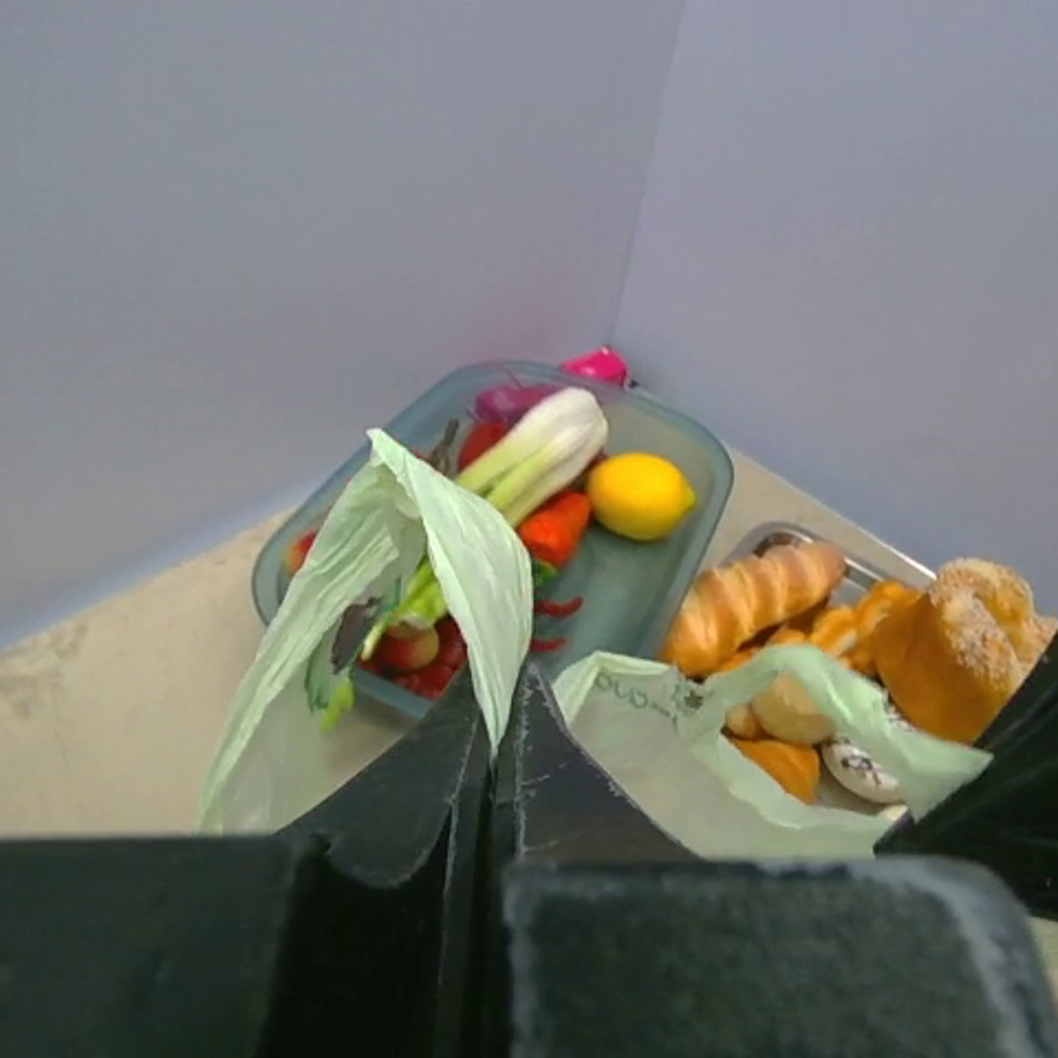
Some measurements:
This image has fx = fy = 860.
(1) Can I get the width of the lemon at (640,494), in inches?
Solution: I'd put it at 3.0 in.
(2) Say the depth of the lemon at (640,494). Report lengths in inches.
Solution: The lemon at (640,494) sits about 26.1 in away.
